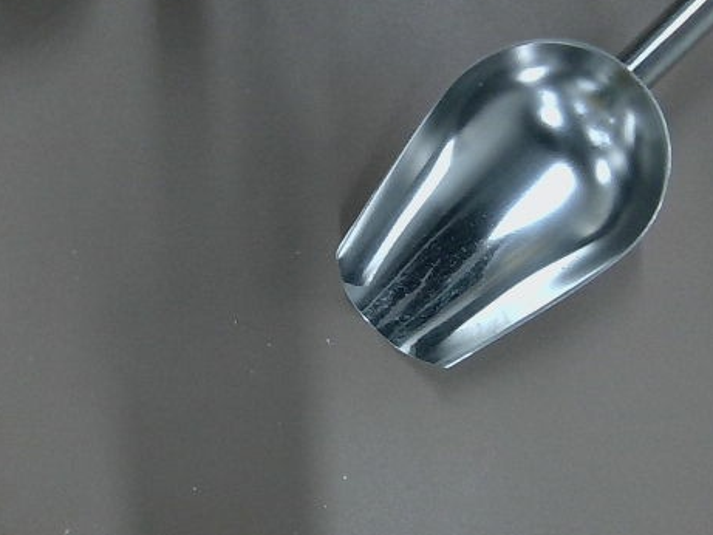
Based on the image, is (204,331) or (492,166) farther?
(204,331)

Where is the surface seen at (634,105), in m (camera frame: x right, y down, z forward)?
(0.106, -0.062, 0.274)

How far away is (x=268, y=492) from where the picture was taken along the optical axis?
12.98 inches

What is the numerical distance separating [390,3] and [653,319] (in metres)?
0.186

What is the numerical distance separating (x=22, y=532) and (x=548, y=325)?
0.868 feet

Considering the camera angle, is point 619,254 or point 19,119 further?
point 19,119

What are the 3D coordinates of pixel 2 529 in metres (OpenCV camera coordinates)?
(-0.168, 0.124, 0.338)

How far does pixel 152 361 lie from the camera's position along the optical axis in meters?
0.334

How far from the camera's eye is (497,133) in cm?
29.8

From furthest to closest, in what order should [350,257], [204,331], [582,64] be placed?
[204,331] → [350,257] → [582,64]

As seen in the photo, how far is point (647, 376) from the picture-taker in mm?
319

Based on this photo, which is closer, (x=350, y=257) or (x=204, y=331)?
(x=350, y=257)

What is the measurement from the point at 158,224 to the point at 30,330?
0.259 ft

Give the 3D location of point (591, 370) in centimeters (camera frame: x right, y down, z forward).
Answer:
(10.6, 4.6, 32.1)

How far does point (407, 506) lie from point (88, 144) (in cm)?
22.4

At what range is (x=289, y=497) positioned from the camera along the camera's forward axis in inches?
12.95

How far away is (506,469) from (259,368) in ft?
0.401

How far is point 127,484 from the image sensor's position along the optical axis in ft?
1.096

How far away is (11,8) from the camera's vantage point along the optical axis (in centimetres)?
34.0

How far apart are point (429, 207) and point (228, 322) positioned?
0.108m

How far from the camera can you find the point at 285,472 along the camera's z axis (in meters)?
0.329

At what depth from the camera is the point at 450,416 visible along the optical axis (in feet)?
1.064

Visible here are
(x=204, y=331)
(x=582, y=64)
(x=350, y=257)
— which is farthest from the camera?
(x=204, y=331)
